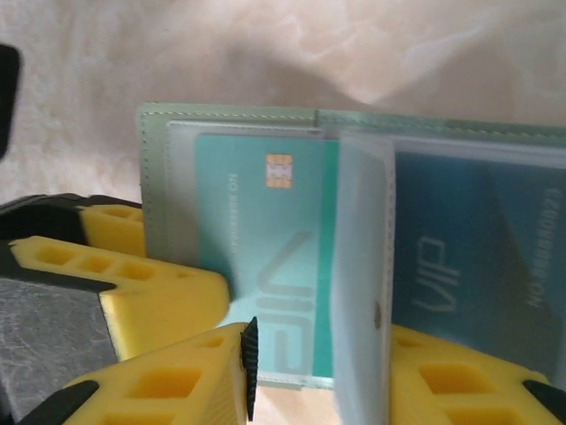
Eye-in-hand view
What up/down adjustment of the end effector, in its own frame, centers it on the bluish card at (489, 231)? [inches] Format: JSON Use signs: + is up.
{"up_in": 1.0}
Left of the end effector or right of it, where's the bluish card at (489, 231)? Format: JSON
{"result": "right"}
